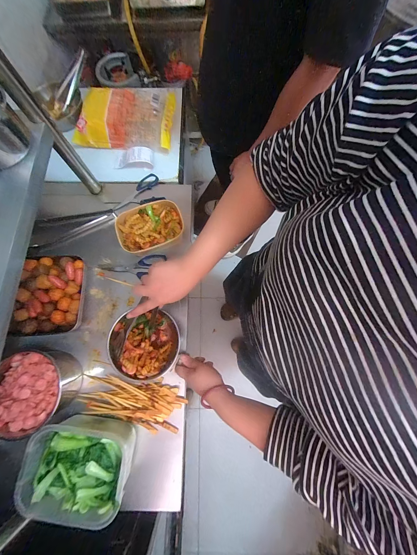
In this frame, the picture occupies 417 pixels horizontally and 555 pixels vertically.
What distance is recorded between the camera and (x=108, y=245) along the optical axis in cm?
83.1

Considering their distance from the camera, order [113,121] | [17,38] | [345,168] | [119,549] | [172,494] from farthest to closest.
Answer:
[119,549], [17,38], [113,121], [172,494], [345,168]

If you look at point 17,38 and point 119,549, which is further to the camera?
point 119,549

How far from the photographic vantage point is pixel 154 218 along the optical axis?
59.6 cm

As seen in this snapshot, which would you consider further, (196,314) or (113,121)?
(196,314)

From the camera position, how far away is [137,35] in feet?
3.072

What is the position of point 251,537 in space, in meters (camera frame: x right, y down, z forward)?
(0.212, 1.302, 1.222)

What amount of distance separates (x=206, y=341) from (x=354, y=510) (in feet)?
3.577

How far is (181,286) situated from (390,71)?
38.3 cm

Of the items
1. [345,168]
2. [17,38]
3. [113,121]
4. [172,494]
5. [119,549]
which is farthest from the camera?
[119,549]

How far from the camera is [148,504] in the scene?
515mm

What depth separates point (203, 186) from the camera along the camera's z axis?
1509mm

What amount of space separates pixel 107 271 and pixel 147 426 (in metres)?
0.400

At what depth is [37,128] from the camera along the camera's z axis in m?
0.451

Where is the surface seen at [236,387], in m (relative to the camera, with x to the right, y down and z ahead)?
(0.147, 0.588, 1.259)

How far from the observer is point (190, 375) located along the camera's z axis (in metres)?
0.483

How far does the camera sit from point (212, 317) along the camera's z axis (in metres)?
1.393

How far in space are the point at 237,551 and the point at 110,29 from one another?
253.1cm

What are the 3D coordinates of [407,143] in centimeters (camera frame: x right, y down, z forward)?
(15.4, -10.5, 17.0)

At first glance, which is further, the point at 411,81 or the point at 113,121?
the point at 113,121

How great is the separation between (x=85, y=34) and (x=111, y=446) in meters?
1.604

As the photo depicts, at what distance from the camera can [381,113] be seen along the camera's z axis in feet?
0.595

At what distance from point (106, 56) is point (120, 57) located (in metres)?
0.070
